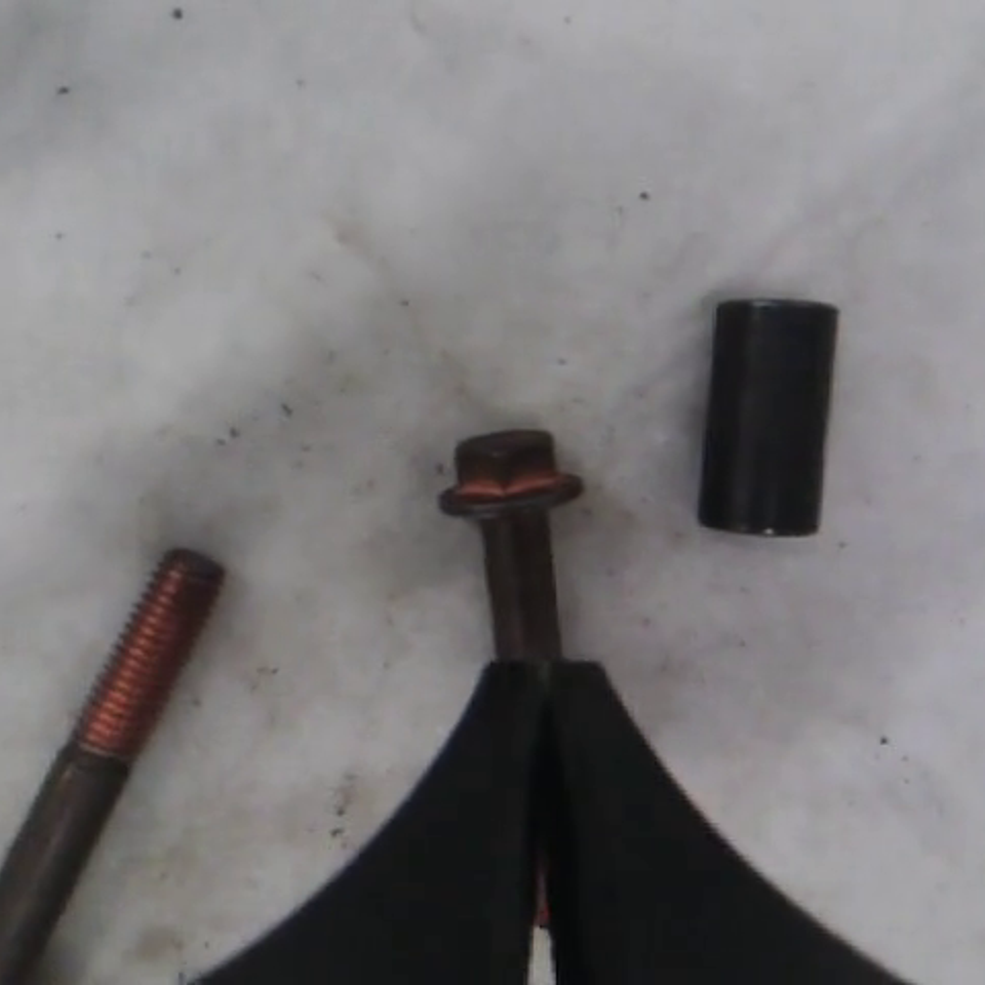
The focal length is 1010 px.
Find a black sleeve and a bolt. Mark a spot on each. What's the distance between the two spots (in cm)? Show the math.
Black sleeve: at (770, 417), depth ≈ 14.5 cm
Bolt: at (514, 495), depth ≈ 13.9 cm
Gap across the image ≈ 3.8 cm
Depth gap = 14.5 - 13.9 = 0.6 cm
Straight-line distance = √(gap across the image² + depth gap²) = √(3.8² + 0.6²) = 3.8 cm
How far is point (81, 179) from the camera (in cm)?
13.8
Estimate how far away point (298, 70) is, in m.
0.143
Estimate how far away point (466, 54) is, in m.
0.147
